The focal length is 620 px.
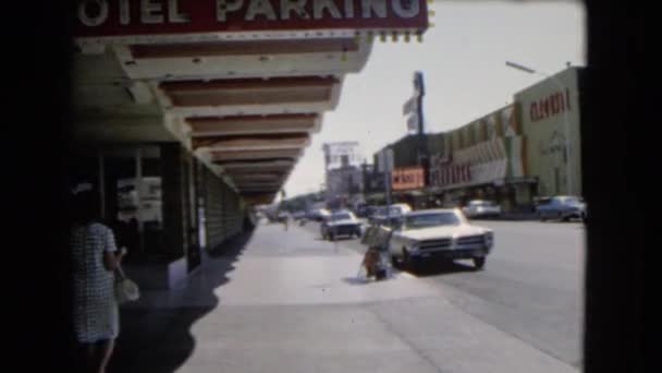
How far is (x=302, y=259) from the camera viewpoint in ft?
60.2

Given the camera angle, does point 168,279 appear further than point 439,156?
No

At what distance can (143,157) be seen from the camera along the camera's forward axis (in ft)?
46.2

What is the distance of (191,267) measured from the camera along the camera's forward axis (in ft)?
47.0

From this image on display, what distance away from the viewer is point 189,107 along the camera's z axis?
38.0 ft

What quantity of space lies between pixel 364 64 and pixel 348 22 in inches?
77.3

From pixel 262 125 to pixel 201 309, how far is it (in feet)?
20.8

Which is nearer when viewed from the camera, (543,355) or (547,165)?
(543,355)

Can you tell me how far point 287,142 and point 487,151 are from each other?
42418 millimetres

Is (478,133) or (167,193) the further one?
(478,133)

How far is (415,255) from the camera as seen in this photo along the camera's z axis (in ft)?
45.1

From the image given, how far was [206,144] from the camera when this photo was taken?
53.4 feet

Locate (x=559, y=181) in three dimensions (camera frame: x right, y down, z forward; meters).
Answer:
(16.35, -0.35, 44.34)

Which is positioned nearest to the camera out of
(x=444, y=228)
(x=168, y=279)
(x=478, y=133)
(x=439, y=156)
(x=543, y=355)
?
(x=543, y=355)

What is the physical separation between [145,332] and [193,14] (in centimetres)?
390

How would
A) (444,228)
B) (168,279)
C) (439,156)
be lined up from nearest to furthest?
1. (168,279)
2. (444,228)
3. (439,156)

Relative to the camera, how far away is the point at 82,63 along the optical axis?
27.7 ft

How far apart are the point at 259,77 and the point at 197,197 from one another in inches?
274

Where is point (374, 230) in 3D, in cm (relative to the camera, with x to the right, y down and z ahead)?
(88, 90, 1267)

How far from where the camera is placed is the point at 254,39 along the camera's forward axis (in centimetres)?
739

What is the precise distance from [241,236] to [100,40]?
31.6 meters

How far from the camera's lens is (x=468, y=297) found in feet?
32.8

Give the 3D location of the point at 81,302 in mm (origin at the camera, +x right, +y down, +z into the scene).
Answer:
(-1926, 894, 4770)
